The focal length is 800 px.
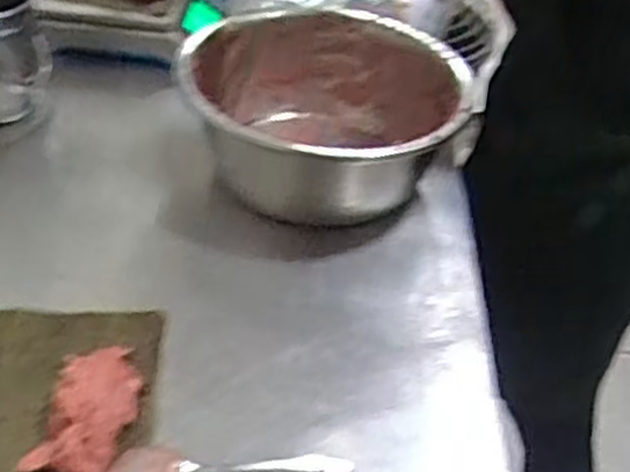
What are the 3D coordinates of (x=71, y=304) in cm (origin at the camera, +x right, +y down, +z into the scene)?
(-22.0, 6.2, 72.6)

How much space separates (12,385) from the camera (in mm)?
615

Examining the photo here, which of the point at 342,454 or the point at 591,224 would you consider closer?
the point at 342,454

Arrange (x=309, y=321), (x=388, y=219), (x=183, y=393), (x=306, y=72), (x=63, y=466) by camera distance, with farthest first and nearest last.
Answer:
(x=306, y=72), (x=388, y=219), (x=309, y=321), (x=183, y=393), (x=63, y=466)

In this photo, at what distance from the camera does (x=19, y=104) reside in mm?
867

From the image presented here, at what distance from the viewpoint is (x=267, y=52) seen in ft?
2.892

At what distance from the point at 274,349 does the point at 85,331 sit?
156 millimetres

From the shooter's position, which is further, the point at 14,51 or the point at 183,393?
the point at 14,51

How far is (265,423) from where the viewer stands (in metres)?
0.604

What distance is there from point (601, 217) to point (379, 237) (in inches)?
11.02

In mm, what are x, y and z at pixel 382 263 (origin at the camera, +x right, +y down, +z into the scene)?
(64, 26, 762)

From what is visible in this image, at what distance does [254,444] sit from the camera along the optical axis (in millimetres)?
585

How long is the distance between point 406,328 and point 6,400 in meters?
0.330

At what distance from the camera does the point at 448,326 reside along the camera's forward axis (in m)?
0.704

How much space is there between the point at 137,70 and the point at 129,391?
20.32 inches

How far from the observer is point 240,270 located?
720 millimetres

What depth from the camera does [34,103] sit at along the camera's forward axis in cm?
90.3

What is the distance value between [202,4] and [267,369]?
0.603 meters

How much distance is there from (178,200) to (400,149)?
25.5cm

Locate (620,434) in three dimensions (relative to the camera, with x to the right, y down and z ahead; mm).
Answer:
(538, 350, 1431)

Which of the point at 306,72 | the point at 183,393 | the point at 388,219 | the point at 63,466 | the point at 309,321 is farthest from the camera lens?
the point at 306,72

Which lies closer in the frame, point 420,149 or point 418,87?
point 420,149

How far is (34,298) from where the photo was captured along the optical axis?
737 mm
